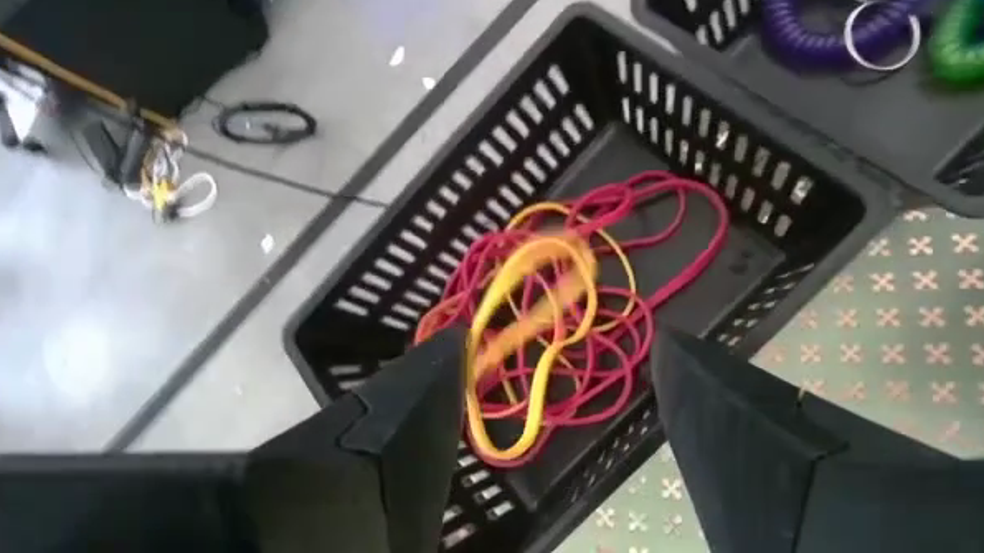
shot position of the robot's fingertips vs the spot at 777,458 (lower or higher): higher
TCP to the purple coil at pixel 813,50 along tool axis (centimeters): 10.6
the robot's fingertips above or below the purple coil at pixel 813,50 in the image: below
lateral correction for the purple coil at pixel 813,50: right
